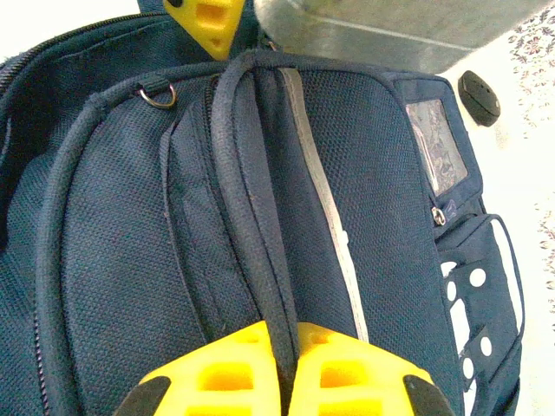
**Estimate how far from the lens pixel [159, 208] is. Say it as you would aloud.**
ten centimetres

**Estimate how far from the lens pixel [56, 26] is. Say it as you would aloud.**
seventeen centimetres

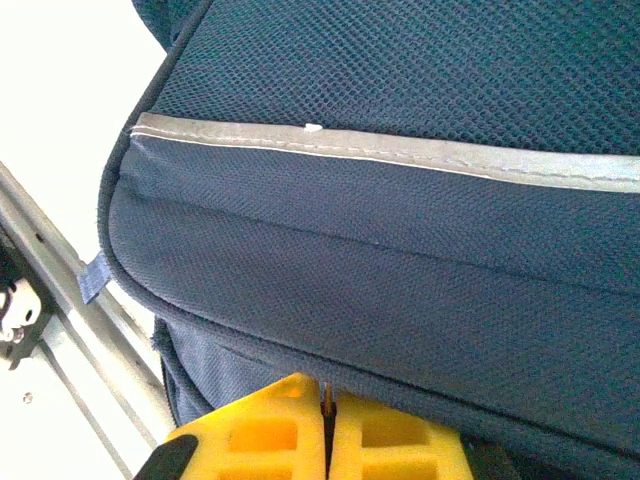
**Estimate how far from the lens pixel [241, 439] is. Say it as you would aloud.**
seven centimetres

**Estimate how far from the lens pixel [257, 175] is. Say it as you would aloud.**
eleven centimetres

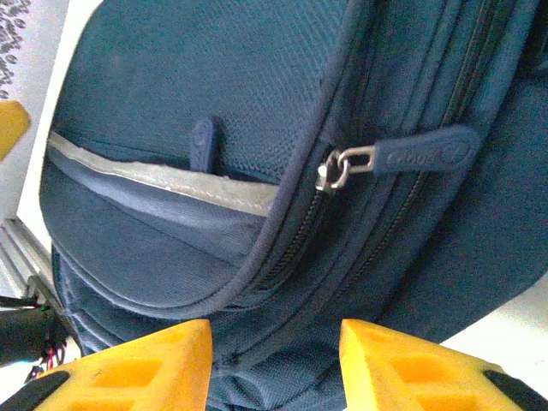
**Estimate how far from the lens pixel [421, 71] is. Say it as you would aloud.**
nine centimetres

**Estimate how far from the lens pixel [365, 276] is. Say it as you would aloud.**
eleven centimetres

